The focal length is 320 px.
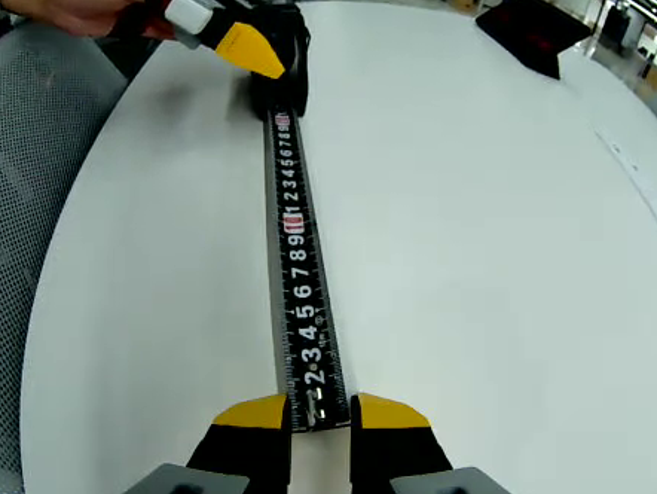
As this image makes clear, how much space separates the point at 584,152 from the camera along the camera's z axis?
249 millimetres

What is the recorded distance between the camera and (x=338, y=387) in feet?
0.375

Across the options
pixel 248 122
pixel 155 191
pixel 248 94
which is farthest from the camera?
pixel 248 94

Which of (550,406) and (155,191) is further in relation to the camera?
(155,191)

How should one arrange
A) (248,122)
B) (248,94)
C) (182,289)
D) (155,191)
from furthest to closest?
1. (248,94)
2. (248,122)
3. (155,191)
4. (182,289)

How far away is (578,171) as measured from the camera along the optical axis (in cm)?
22.8

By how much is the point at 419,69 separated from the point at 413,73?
1.7 cm

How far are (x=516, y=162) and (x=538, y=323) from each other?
0.460ft

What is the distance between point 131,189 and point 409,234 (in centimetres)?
19.4

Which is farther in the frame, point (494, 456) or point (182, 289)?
point (182, 289)

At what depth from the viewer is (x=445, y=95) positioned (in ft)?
0.890

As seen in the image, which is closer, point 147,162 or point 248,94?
point 147,162

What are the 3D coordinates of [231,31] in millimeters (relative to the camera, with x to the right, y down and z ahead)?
(-66, -146, 171)

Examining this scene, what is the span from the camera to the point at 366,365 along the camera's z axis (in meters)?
0.141

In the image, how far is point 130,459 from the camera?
4.15 inches

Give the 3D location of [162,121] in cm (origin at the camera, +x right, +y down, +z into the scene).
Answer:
(-15.0, -11.3, 24.0)

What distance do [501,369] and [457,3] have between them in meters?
4.569

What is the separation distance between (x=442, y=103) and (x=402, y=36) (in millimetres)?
189

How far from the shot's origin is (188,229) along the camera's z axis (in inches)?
6.96

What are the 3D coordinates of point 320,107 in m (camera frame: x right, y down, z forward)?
(-0.007, -0.117, 0.248)

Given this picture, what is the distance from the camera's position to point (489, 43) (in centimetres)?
39.4

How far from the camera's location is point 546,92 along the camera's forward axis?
31.2cm

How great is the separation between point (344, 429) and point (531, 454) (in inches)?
4.11
